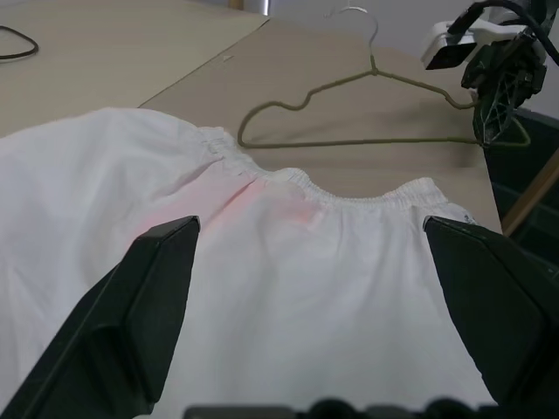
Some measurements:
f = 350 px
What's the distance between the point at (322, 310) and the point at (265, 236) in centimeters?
Around 6.6 cm, point to point.
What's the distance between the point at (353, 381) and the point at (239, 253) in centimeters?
Around 10.1 cm, point to point.
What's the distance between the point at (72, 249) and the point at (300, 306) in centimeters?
Around 14.8 cm, point to point.
